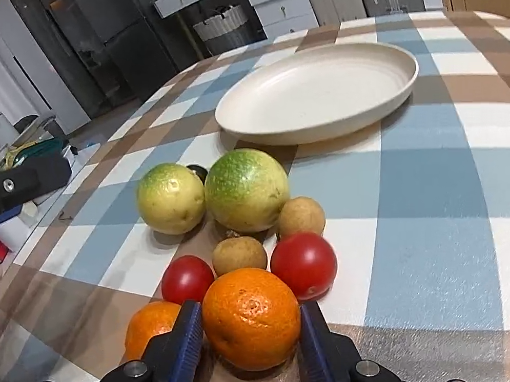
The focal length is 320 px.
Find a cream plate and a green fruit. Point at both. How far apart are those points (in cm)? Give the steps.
Cream plate: at (327, 92), depth ~ 28.1 cm
Green fruit: at (247, 185), depth ~ 16.4 cm
Difference in the image plane ~ 13.6 cm
Depth difference = 28.1 - 16.4 = 11.7 cm
Total distance = sqrt(difference in the image plane**2 + depth difference**2) = sqrt(13.6**2 + 11.7**2) = 17.9 cm
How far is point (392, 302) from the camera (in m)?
0.131
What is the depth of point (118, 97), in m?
2.508
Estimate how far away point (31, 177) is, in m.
0.119
